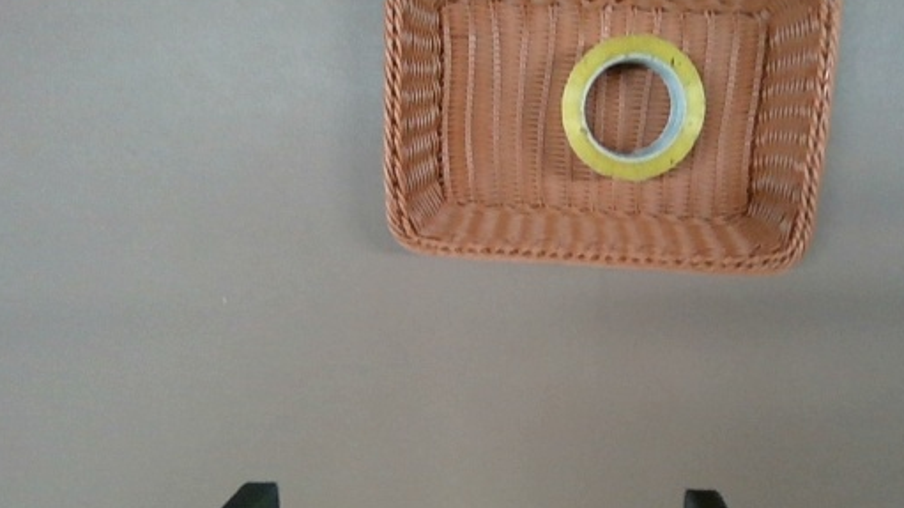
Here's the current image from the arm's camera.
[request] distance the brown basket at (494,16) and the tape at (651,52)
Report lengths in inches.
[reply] 5.5 in
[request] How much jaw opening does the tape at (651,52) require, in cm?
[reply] 11.4 cm
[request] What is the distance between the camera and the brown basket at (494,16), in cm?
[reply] 57.9 cm
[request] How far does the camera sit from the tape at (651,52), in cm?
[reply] 53.2 cm
